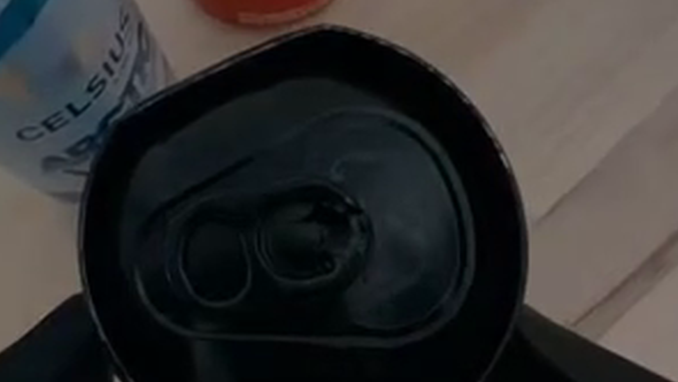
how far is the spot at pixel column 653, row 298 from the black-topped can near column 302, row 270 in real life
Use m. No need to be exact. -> Just about 0.24 m.
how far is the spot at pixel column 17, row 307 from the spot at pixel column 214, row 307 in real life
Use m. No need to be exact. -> Just about 0.17 m.
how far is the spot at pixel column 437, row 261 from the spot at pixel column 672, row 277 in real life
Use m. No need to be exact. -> Just about 0.23 m.
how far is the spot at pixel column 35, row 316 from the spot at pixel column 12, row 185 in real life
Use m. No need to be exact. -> Just about 0.05 m.
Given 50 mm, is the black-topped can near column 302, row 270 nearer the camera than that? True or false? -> false
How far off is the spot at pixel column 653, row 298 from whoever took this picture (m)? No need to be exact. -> Close to 0.30 m.
